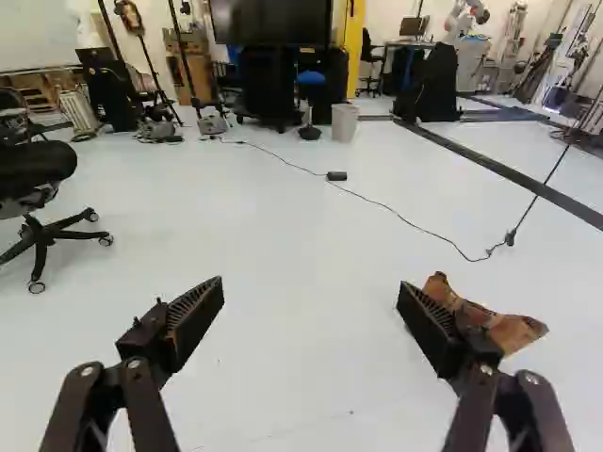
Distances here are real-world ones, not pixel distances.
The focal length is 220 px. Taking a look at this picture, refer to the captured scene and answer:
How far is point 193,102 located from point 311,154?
162.8 cm

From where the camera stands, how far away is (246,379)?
850 mm

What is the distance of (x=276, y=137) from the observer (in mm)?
2941

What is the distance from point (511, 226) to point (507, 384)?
2.08 m

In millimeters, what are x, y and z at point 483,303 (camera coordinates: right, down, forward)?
(891, 352, 1135)

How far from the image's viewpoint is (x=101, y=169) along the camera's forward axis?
7.117 feet

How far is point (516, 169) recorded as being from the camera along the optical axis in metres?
2.43

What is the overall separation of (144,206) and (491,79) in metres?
8.51

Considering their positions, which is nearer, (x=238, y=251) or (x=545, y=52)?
(x=238, y=251)

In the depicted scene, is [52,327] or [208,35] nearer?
[52,327]

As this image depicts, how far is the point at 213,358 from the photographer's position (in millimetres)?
905

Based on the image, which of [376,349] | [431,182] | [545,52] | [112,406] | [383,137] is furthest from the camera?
[545,52]

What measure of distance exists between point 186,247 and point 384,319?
1.21m

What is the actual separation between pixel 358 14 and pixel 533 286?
483.5cm

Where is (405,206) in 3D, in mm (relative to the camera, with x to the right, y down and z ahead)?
(771, -226, 1802)

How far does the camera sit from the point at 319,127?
334.3 centimetres

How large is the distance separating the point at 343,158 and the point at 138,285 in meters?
2.15

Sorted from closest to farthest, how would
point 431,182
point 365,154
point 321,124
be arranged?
point 431,182 → point 365,154 → point 321,124

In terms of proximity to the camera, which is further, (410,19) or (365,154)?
(410,19)

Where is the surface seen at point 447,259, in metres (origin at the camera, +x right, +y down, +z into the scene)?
(0.844, 0.151, 1.374)

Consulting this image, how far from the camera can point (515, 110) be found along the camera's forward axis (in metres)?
4.94

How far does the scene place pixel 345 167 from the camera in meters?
2.33

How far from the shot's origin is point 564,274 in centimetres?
129.6
